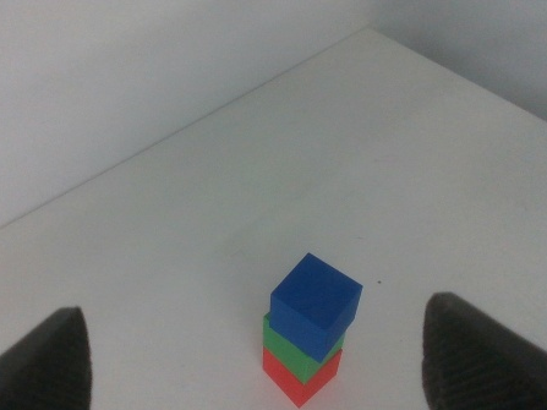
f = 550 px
gripper opening for the blue cube = 6.1 centimetres
depth reading for the blue cube = 39.6 centimetres
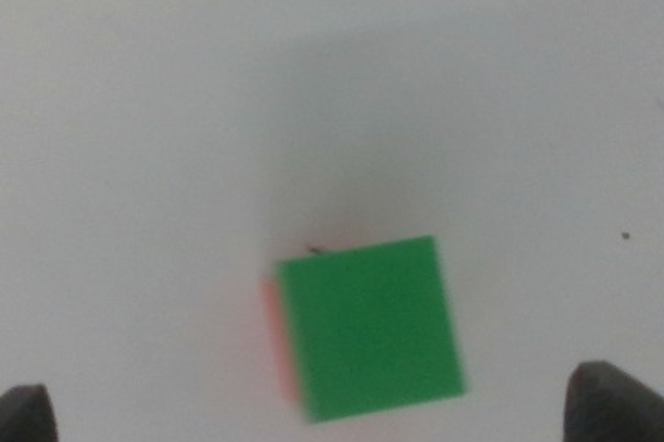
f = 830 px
gripper opening for the green cube = 4.5 centimetres
depth reading for the green cube = 23.3 centimetres
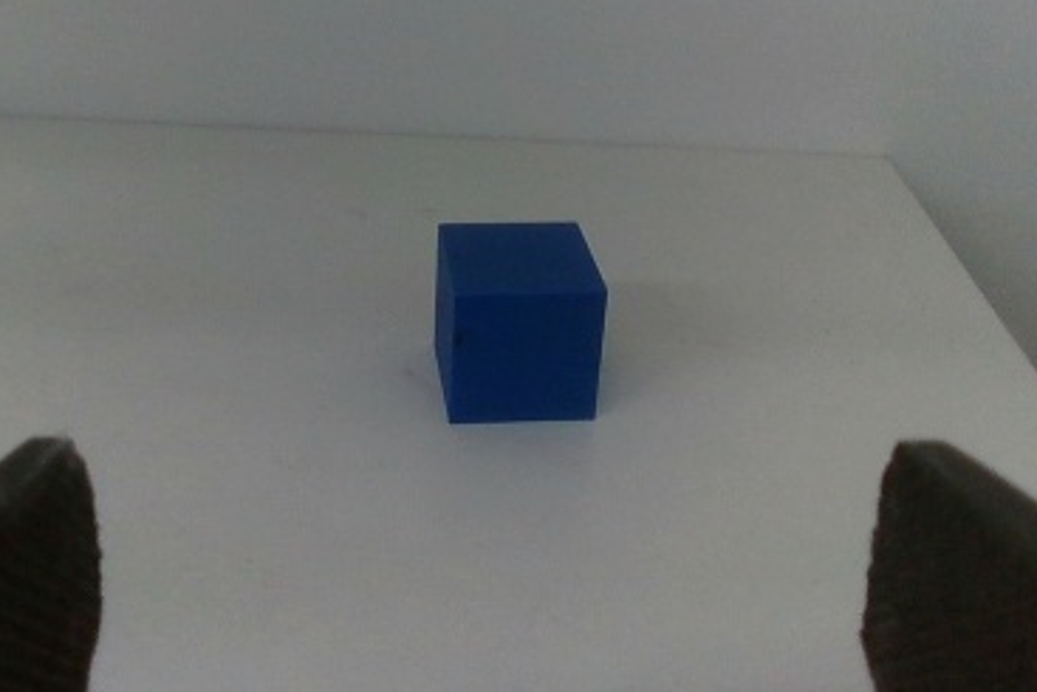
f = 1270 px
depth reading for the blue cube = 41.2 centimetres
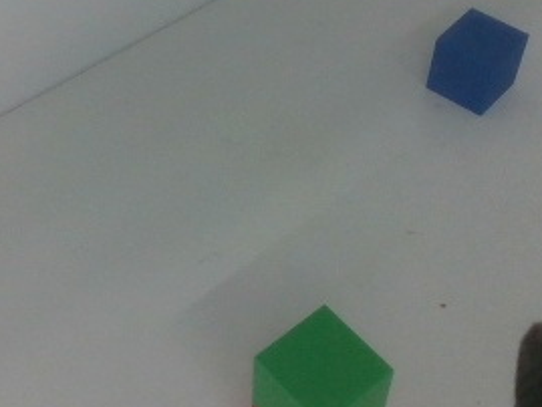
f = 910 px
depth reading for the green cube located at (323, 375) = 43.8 centimetres
